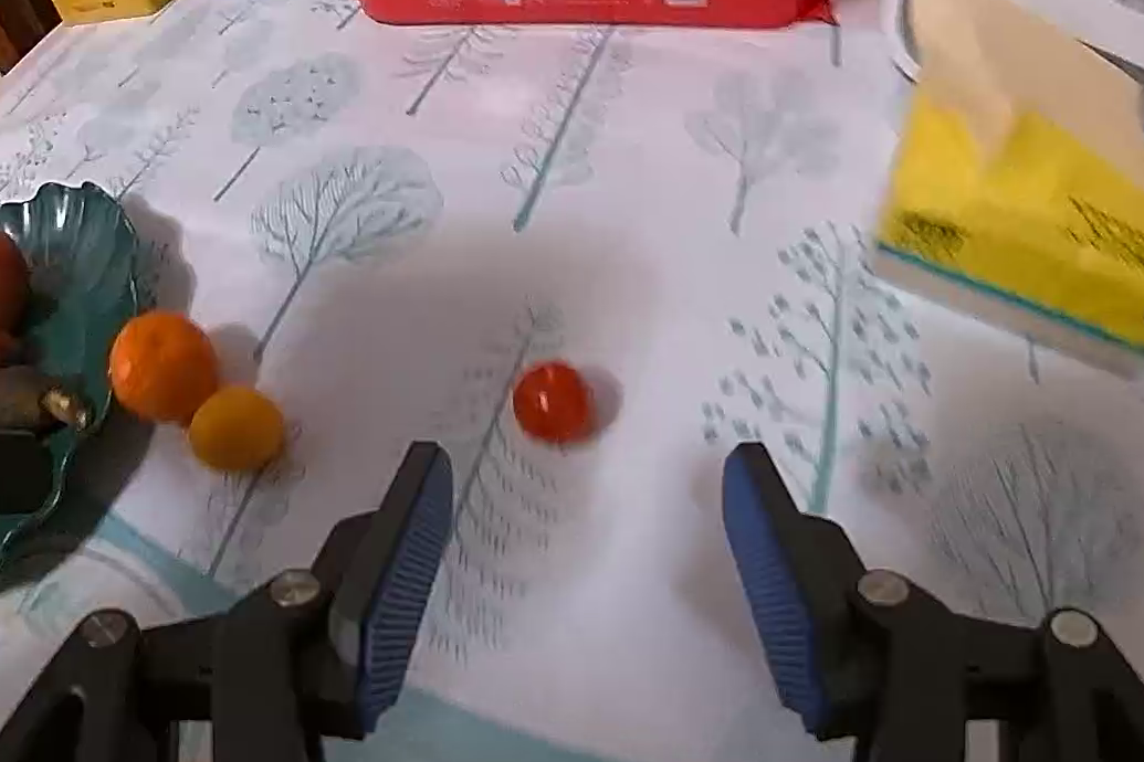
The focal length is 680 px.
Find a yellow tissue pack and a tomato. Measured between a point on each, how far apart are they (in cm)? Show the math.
Yellow tissue pack: pixel (1026, 229), depth ≈ 20.3 cm
Tomato: pixel (550, 399), depth ≈ 21.5 cm
Difference in the image plane ≈ 17.6 cm
Depth difference = 21.5 − 20.3 = 1.2 cm
Distance = √(difference in the image plane² + depth difference²) = √(17.6² + 1.2²) = 17.6 cm
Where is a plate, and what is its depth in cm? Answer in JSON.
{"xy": [74, 241], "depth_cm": 29.5}
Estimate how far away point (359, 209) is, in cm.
30.3
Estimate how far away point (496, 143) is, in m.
0.322
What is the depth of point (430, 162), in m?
0.317
